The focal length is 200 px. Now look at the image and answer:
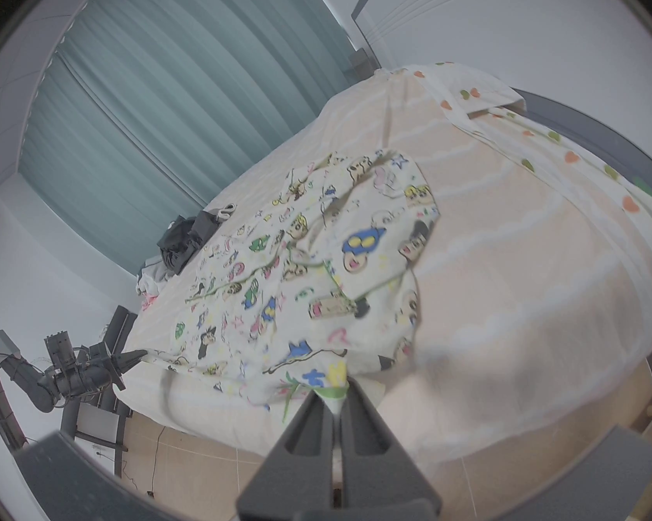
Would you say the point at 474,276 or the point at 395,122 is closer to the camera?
the point at 474,276

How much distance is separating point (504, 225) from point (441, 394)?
0.546ft

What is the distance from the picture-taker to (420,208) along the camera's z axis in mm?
211

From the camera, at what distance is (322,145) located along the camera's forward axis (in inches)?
16.91

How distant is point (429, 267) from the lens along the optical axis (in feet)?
0.60

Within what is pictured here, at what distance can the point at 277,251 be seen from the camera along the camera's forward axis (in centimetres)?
32.5

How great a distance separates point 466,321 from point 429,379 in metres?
0.06

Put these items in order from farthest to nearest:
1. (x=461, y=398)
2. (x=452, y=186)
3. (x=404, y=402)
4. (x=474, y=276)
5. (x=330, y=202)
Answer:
(x=330, y=202)
(x=452, y=186)
(x=474, y=276)
(x=404, y=402)
(x=461, y=398)

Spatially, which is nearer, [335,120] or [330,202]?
[330,202]

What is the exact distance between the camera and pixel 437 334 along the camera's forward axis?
14.6 cm

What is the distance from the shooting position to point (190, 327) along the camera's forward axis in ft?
1.28

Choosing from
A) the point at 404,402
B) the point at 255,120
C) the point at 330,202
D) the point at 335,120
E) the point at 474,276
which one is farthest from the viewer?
the point at 255,120

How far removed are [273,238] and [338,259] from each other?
201 mm

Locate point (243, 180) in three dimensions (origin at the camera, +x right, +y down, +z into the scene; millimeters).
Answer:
(-501, -491, 1134)

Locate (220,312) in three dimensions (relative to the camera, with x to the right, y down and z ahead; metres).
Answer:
(-0.195, 0.093, 0.338)

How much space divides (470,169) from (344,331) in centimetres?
25.3

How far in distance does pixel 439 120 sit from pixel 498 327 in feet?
1.11

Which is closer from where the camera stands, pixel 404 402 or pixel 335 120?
pixel 404 402

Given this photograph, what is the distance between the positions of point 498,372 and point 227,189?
158.1 centimetres

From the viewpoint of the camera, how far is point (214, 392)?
24.1 centimetres

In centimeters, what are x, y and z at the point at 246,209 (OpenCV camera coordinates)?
(-27.5, -17.8, 66.2)

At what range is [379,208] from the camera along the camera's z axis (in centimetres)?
25.0

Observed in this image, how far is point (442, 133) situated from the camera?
26.6 centimetres
